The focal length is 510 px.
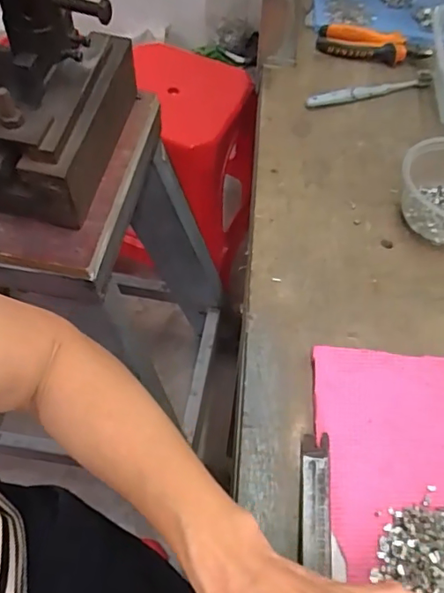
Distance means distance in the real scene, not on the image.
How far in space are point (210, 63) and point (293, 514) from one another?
3.049 ft

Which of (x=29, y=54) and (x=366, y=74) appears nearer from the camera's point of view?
(x=29, y=54)

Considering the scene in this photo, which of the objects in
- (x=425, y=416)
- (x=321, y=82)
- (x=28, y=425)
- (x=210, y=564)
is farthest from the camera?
(x=28, y=425)

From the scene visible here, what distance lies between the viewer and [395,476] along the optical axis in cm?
37.8

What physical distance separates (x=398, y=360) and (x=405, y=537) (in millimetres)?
145

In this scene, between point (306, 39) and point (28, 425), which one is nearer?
point (306, 39)

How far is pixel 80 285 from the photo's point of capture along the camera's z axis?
0.556 meters

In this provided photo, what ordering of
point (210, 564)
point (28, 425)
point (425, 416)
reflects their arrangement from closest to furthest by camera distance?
point (210, 564) < point (425, 416) < point (28, 425)

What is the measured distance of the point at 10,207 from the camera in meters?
0.550

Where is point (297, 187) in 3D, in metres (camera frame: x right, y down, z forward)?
(0.082, -0.117, 0.554)

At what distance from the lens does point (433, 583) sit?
0.328 metres

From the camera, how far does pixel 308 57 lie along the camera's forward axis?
68.2 cm

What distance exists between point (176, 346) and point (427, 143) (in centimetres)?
80.3

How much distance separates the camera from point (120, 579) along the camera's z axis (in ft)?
1.663

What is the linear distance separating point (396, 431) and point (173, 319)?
86.4 centimetres

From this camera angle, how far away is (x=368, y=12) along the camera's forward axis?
28.02 inches

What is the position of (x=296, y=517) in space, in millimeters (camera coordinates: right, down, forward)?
(55, 164, 370)

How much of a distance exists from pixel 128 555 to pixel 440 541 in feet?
1.063

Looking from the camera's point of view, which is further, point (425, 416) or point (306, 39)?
point (306, 39)

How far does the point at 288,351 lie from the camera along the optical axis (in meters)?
0.445

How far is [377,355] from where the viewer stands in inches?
17.05

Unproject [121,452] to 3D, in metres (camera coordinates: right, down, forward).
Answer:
(-0.065, 0.101, 0.332)

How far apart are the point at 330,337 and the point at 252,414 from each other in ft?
0.335
